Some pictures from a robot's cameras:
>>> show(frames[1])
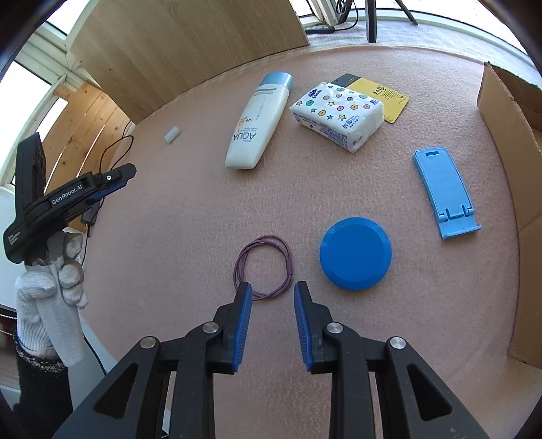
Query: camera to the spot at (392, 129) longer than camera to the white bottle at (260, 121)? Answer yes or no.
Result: No
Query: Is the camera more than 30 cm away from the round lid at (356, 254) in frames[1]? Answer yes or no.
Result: No
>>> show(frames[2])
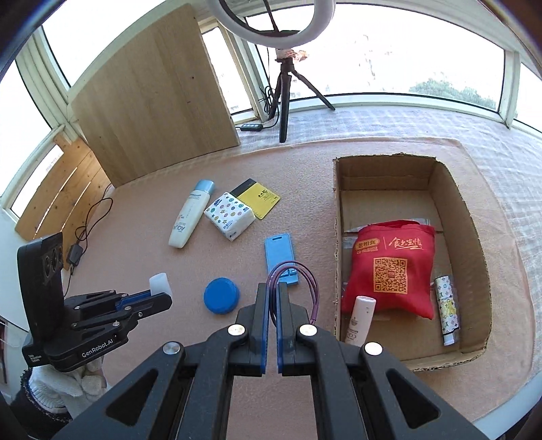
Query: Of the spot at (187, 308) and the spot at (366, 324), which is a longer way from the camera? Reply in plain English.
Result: The spot at (187, 308) is the more distant one.
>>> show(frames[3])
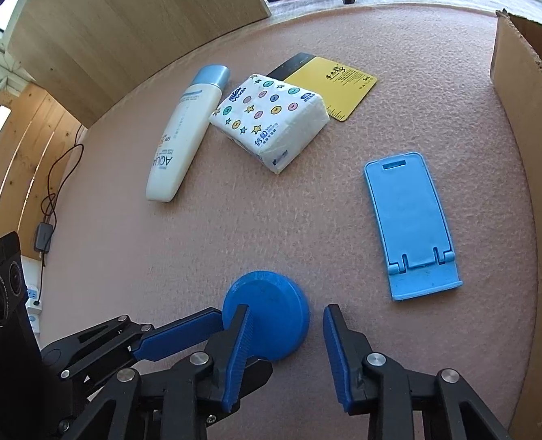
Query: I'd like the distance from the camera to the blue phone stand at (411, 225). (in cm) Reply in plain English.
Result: About 10.9 cm.
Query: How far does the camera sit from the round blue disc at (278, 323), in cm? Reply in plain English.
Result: 11.7 cm from the camera.
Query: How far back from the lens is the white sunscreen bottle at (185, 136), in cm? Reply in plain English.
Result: It's roughly 19.2 cm from the lens.
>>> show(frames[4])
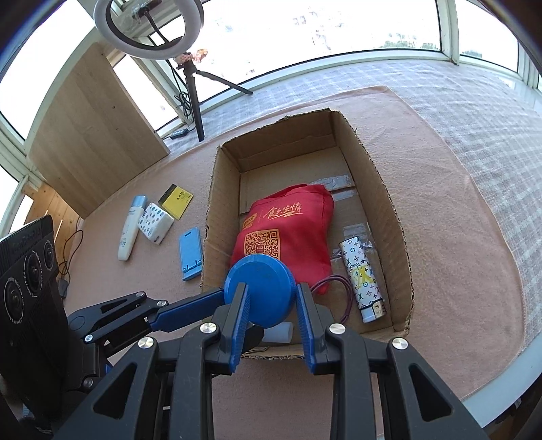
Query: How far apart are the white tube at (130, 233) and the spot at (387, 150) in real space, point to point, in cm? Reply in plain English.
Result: I get 46.3 cm.
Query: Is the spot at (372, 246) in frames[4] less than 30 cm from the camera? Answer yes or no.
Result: Yes
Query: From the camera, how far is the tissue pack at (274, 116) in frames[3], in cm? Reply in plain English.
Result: It's about 14.2 cm away.
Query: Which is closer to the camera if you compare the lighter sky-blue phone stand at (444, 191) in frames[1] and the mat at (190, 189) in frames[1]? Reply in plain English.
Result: Pretty sure it's the lighter sky-blue phone stand.
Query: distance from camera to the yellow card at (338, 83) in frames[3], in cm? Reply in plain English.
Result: The yellow card at (338, 83) in frames[3] sits about 16.3 cm away.
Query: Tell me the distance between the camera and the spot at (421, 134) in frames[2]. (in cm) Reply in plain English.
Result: It's about 34.1 cm away.
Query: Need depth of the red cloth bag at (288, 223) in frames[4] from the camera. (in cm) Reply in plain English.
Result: Roughly 18.4 cm.
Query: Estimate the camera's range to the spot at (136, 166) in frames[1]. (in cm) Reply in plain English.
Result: It's roughly 35.6 cm from the lens.
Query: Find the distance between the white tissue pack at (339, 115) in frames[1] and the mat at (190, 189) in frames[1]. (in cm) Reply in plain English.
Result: 18.5 cm
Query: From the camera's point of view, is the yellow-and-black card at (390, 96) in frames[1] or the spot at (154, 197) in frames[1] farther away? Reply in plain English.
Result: The spot at (154, 197) in frames[1], I'd say.
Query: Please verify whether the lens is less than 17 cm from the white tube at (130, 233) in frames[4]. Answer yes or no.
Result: No
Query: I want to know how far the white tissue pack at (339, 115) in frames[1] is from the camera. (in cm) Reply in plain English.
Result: Roughly 14.4 cm.
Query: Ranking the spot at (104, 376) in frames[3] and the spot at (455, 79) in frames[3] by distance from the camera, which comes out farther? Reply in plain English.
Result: The spot at (455, 79) in frames[3] lies farther out.
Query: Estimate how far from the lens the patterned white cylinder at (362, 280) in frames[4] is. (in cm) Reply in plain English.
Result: Maybe 17.2 cm.
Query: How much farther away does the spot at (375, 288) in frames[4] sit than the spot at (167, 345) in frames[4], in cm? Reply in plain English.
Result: About 9.8 cm further away.
